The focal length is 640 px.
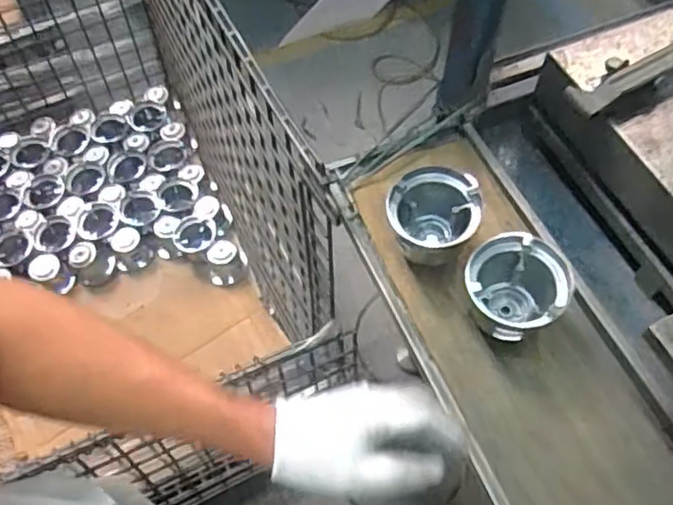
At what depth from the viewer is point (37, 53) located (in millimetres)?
1484

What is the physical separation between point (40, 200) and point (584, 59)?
3.953ft

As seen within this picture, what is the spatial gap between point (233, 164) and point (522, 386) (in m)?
0.744

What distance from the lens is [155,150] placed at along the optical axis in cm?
154.1

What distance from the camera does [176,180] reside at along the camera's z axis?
1477mm

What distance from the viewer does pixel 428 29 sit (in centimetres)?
194.8

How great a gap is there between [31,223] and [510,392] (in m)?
1.184

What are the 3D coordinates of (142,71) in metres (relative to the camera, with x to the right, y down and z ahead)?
(-0.493, -0.461, 1.640)

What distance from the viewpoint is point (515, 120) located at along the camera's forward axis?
2.728ft

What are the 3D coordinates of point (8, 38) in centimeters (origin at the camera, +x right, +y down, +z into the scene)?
(-73.2, -47.8, 143.7)

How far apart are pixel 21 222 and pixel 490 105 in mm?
1085

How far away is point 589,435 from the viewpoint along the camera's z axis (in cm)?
59.0

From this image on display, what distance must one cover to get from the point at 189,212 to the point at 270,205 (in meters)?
0.478

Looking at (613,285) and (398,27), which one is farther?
(398,27)

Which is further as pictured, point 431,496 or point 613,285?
point 431,496

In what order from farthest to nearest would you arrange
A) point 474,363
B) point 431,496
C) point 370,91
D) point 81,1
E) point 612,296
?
1. point 370,91
2. point 81,1
3. point 431,496
4. point 612,296
5. point 474,363

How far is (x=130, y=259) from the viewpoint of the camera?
141.8 centimetres

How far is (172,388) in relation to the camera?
0.446 metres

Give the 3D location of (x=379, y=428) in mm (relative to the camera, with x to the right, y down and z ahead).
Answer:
(30, 124, 453)

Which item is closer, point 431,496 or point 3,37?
point 431,496

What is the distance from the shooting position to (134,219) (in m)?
1.435

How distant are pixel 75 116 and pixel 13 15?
0.251 metres

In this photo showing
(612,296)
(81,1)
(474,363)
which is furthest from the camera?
(81,1)
